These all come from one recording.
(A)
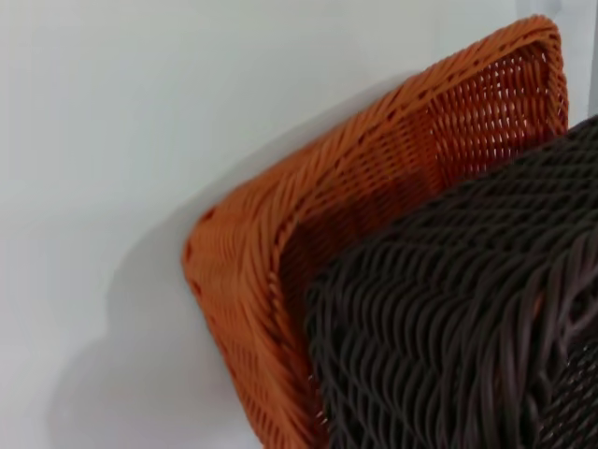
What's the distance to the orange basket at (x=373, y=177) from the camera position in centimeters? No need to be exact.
Roughly 38 centimeters
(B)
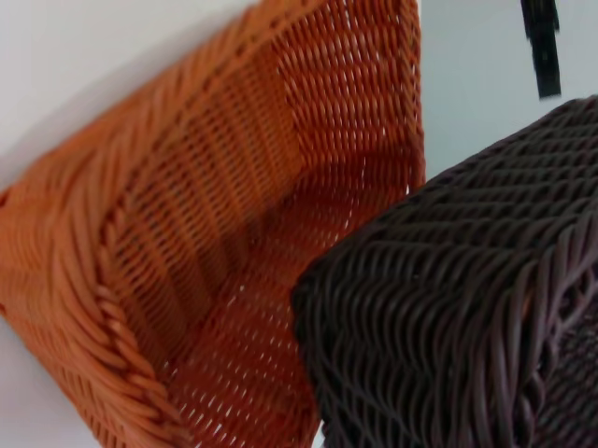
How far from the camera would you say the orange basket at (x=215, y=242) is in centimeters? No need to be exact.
Roughly 33 centimeters
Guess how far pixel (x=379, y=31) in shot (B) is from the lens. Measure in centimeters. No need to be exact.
Roughly 35 centimeters
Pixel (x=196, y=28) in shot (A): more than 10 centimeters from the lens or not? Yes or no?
Yes
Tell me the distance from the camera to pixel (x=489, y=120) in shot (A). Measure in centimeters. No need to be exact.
Roughly 41 centimeters
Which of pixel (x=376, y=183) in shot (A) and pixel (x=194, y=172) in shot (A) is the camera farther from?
Pixel (x=376, y=183) in shot (A)
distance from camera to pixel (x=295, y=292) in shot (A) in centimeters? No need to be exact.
Roughly 34 centimeters
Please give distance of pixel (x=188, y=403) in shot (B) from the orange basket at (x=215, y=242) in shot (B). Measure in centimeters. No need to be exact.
Roughly 9 centimeters
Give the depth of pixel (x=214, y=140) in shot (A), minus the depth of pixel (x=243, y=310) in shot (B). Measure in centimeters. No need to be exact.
-5 centimeters
